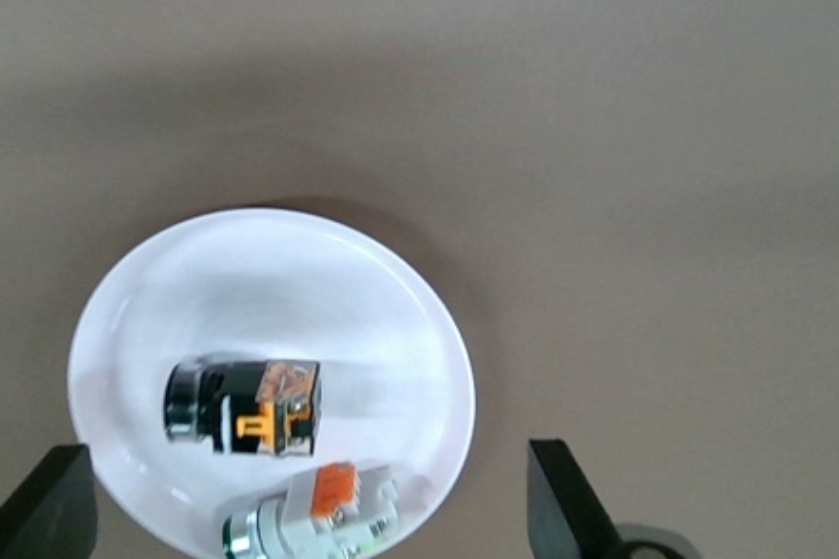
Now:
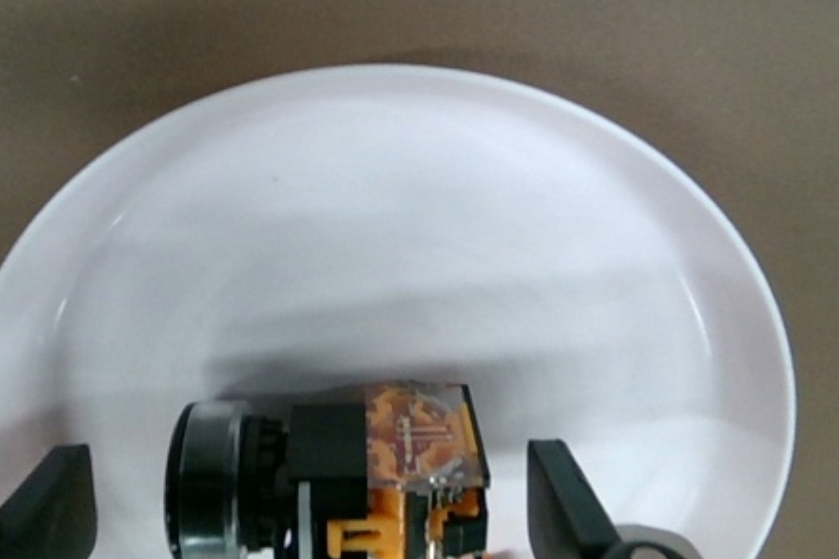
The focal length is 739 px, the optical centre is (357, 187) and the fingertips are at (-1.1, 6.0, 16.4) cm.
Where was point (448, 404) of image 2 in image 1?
[307, 370]
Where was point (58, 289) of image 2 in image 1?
[117, 306]
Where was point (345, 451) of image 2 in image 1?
[249, 384]
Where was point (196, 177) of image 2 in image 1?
[189, 252]
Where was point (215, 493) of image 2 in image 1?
[186, 403]
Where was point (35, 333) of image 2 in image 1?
[105, 328]
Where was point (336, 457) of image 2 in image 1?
[245, 387]
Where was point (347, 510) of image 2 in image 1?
[247, 412]
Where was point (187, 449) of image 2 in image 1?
[174, 385]
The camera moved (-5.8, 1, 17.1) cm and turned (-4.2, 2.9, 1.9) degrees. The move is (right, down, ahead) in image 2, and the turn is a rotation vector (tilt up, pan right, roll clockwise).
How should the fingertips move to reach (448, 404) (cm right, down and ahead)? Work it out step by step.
In image 1: (307, 370)
Lens distortion: small
Corrected for the turn = (307, 370) rotated by (4.2, -2.9, -1.9) degrees = (275, 316)
Disparity in x = 275 - 448 = -173 px
Pixels from centre = 275 - 357 = -82 px
Depth = (focal length × move right - pixels from centre × move ahead) / disparity = (739 × (-5.8) - (-82) × 17.1) / (-173) = (-4286.2 - (-1402.2)) / (-173) = -2884 / (-173) = 16.7 cm
Right of the camera = (x - centre x) × depth / focal length = (448 - 357) × 16.7 / 739 = 2.1 cm
Down from the camera = (y - centre y) × depth / focal length = (404 - 187) × 16.7 / 739 = 4.9 cm
From the fingertips = (right, down, depth) - fingertips = (2.1, 4.9, 16.7) - (-1.1, 6.0, 16.4) = (3.2, -1.1, 0.3) cm
If I closed now, would that point be between the fingertips? maybe
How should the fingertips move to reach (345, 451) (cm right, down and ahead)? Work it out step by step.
In image 1: (249, 384)
Lens distortion: small
Corrected for the turn = (249, 384) rotated by (4.2, -2.9, -1.9) degrees = (218, 332)
Disparity in x = 218 - 345 = -127 px
Pixels from centre = 218 - 357 = -139 px
Depth = (focal length × move right - pixels from centre × move ahead) / disparity = (739 × (-5.8) - (-139) × 17.1) / (-127) = (-4286.2 - (-2376.9)) / (-127) = -1909.3 / (-127) = 15.0 cm
Right of the camera = (x - centre x) × depth / focal length = (345 - 357) × 15.0 / 739 = -0.2 cm
Down from the camera = (y - centre y) × depth / focal length = (451 - 187) × 15.0 / 739 = 5.4 cm
From the fingertips = (right, down, depth) - fingertips = (-0.2, 5.4, 15.0) - (-1.1, 6.0, 16.4) = (0.9, -0.6, -1.4) cm
If I closed now, would that point be between the fingertips? yes
